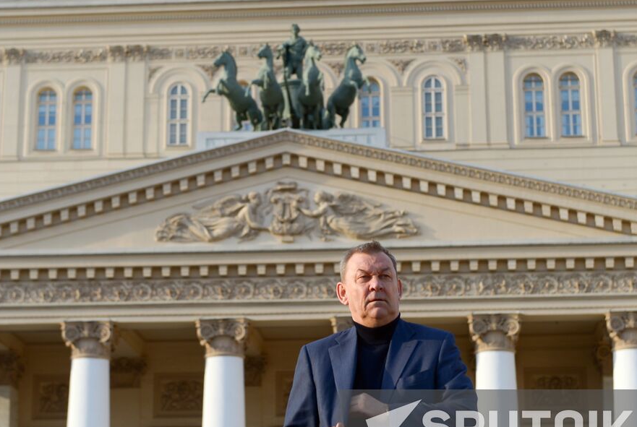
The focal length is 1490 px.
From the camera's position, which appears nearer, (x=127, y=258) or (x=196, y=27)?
(x=127, y=258)

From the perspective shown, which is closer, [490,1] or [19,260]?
[19,260]

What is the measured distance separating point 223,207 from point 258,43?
32.1ft

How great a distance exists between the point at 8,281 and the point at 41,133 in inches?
376

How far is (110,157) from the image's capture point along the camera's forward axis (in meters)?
38.3

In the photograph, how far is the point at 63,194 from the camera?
98.8 ft

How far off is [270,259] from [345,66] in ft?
21.0

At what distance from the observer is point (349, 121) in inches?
1503

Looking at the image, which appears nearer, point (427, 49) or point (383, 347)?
point (383, 347)

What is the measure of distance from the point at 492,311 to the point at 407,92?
10391 millimetres

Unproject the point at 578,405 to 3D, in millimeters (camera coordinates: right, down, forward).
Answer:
(6100, 4520, 35146)

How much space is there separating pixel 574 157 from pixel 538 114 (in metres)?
1.61

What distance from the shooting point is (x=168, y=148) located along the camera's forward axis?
3848 centimetres

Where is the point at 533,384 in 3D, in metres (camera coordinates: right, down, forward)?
(4.88, 3.90, 34.00)

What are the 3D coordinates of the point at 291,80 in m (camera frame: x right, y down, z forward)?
(-0.60, -2.96, 33.12)

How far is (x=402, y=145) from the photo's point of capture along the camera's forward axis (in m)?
38.2

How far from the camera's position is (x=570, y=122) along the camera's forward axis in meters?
38.5

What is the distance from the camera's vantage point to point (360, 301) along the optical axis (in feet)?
20.6

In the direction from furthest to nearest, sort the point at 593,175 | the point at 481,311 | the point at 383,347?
the point at 593,175, the point at 481,311, the point at 383,347

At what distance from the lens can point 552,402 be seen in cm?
3508

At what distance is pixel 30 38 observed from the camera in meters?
39.5

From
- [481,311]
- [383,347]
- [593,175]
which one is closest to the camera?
[383,347]

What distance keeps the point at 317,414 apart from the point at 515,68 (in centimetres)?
3330
